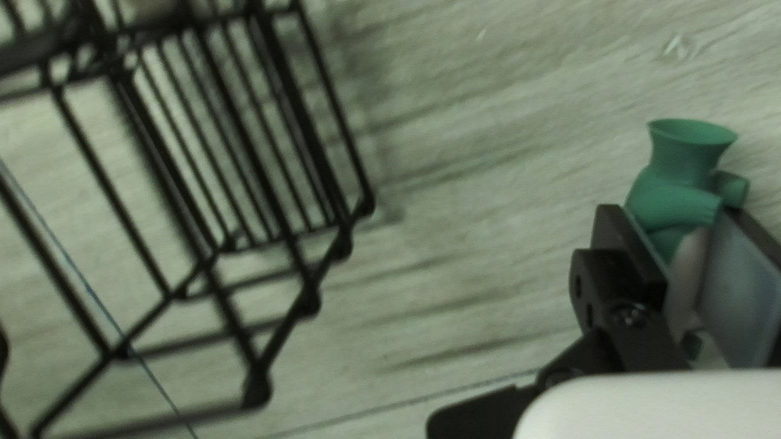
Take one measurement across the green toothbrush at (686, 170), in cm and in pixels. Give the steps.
Real size ~ 3.4 cm
Edges: (629, 213), (735, 134)
Size in pixels = sqrt((735 - 629)**2 + (213 - 134)**2) = 132 px
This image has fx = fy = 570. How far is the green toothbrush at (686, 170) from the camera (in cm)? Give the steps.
Depth = focal length * real size / size in pixels = 570 * 3.4 / 132 = 14.7 cm
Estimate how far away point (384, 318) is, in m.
0.211
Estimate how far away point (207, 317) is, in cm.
21.9
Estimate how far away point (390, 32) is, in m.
0.169
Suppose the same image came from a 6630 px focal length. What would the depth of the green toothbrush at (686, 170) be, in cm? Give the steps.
Depth = focal length * real size / size in pixels = 6630 * 3.4 / 132 = 170.8 cm
